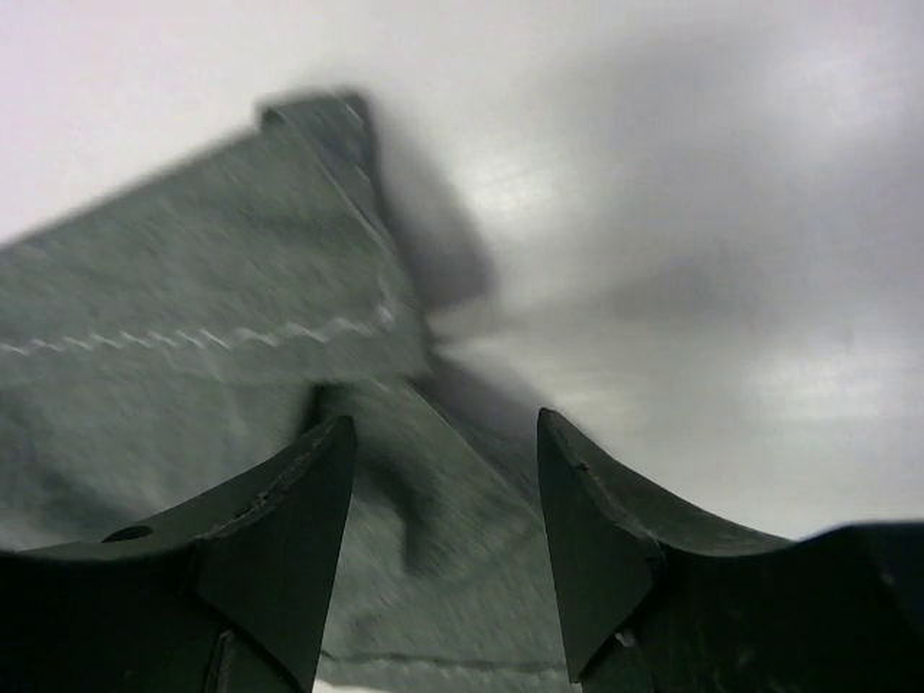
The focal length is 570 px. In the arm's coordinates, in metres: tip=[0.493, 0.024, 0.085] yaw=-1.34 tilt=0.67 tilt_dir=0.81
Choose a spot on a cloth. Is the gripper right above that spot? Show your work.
Cloth: at (228, 306)
Spot straight below the gripper: (514, 358)
Error right in the picture ≈ -0.118 m
Error up in the picture ≈ 0.009 m
Picture right, in the arm's axes = (cos(yaw), sin(yaw)) = (cos(-1.34), sin(-1.34)) = (0.229, -0.973)
Picture up, in the arm's axes = (-sin(yaw), cos(yaw)) = (0.973, 0.229)
Move = error right × picture right + error up × picture up = -0.118 × (0.229, -0.973) + 0.009 × (0.973, 0.229) = (-0.018, 0.117) m
New position = tip + move = (0.493, 0.024) + (-0.018, 0.117) = (0.475, 0.141) m
Distance to move = √((-0.018)² + 0.117²) = 0.118 m
Lined up (within 0.02 m)? 0.118 ≥ 0.02, so no
